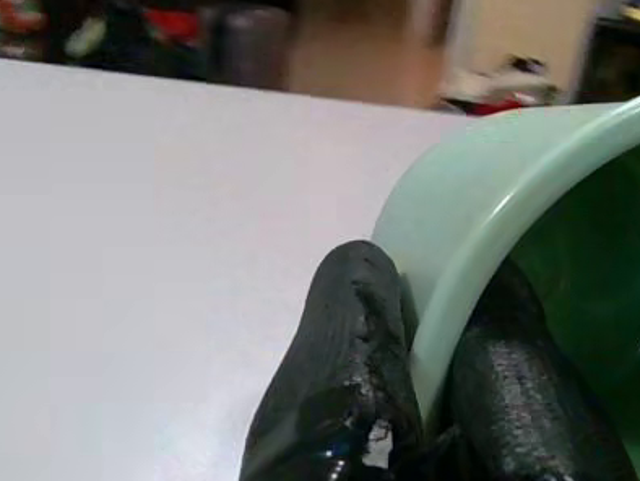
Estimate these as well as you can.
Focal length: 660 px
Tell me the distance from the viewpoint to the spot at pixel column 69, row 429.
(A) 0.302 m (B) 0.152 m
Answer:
(A) 0.302 m
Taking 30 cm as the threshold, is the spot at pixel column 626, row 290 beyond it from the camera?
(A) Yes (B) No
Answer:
(B) No
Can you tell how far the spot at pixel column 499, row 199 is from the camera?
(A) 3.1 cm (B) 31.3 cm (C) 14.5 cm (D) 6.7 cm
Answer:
(D) 6.7 cm
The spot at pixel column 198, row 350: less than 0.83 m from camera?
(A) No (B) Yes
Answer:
(B) Yes
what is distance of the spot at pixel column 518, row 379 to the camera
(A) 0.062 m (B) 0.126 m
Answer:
(A) 0.062 m
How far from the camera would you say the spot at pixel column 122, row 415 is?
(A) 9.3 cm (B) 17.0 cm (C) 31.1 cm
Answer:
(C) 31.1 cm
